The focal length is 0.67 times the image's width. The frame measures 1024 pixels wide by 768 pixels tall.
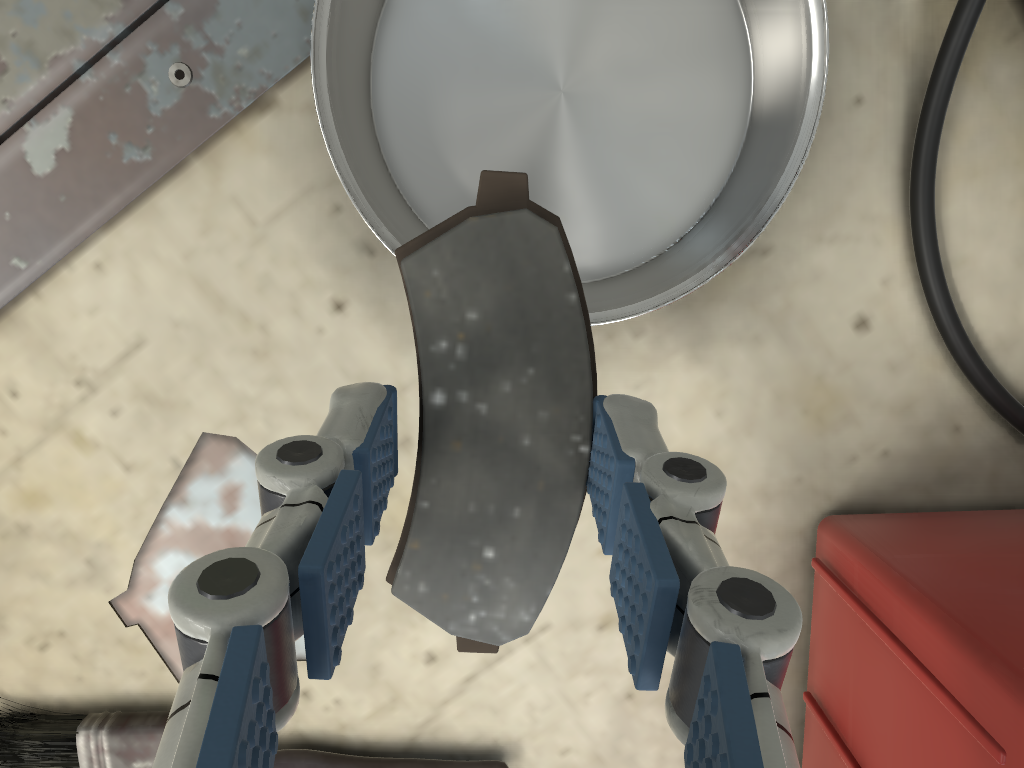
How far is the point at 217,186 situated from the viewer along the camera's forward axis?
0.802ft

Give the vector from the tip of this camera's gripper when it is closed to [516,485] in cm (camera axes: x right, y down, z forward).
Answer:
(0.5, 0.3, 1.2)

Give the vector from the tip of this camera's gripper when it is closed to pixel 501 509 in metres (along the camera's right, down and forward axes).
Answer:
(0.002, 0.009, 0.013)

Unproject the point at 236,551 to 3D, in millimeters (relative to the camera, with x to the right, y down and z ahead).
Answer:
(-38, 23, 96)

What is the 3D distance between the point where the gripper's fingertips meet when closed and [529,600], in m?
0.036

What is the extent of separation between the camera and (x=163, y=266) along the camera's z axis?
0.819 feet

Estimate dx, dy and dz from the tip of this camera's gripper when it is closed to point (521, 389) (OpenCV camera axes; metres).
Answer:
(0.006, -0.018, 0.008)

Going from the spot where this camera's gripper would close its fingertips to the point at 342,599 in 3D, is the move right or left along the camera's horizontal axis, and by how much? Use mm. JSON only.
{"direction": "left", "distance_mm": 22}

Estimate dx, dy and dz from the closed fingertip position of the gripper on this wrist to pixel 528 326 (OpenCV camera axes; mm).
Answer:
(7, -31, 5)

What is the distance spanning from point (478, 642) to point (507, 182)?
0.356 ft

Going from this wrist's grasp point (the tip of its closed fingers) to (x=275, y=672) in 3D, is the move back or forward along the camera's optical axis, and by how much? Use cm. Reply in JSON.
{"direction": "back", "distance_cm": 4.5}

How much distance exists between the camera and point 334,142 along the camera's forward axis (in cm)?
20.4

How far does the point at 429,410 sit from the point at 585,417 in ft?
0.110

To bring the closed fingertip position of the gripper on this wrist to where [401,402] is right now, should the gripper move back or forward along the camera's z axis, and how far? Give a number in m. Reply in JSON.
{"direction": "forward", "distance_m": 0.123}

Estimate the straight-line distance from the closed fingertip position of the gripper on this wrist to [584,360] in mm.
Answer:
31

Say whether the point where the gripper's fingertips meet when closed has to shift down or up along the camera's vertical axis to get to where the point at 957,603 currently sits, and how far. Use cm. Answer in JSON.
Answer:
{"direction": "down", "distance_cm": 4.5}

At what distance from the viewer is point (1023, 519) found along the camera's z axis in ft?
0.852

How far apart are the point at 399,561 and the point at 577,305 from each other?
0.243ft

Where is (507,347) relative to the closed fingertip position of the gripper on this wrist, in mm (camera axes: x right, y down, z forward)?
(3, -26, 6)

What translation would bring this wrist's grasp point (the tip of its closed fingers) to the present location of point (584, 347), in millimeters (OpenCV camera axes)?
(19, -26, 7)
